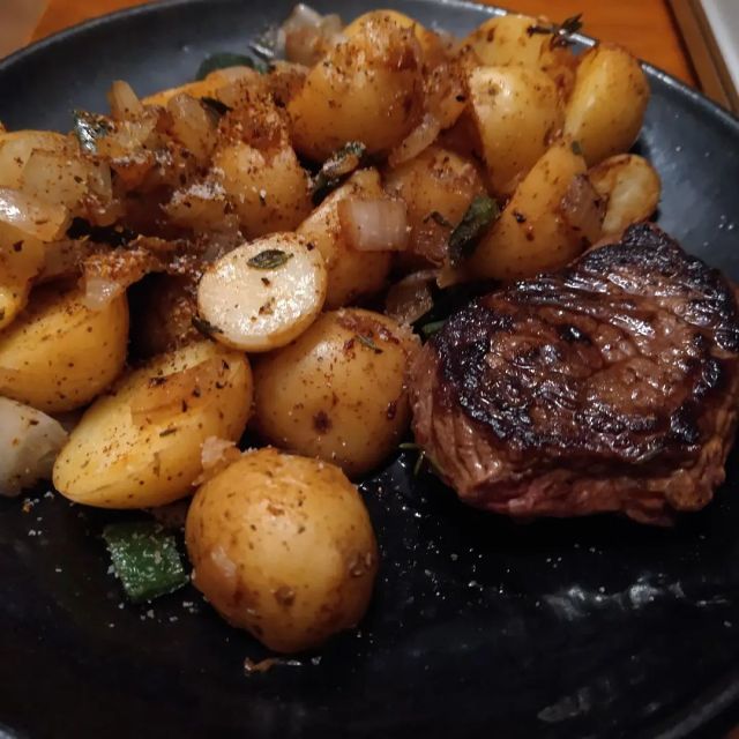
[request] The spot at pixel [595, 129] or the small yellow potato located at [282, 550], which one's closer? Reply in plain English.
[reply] Between the small yellow potato located at [282, 550] and the spot at pixel [595, 129], the one closer to the camera is the small yellow potato located at [282, 550].
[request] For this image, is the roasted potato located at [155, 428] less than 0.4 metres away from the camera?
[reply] yes
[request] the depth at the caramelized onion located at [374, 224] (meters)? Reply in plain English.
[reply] The camera depth at the caramelized onion located at [374, 224] is 0.292 metres.
